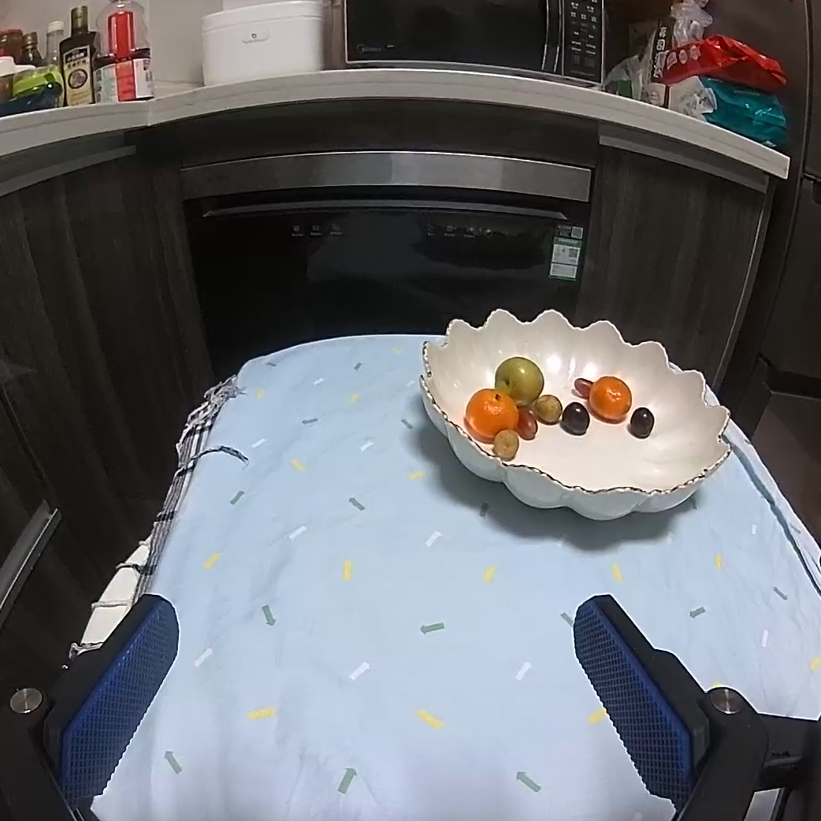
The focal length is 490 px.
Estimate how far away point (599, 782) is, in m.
0.198
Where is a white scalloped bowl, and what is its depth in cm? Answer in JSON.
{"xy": [607, 474], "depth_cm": 38.0}
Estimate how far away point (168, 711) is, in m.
0.235
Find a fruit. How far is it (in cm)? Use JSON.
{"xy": [519, 375], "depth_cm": 43.1}
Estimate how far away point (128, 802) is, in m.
0.188
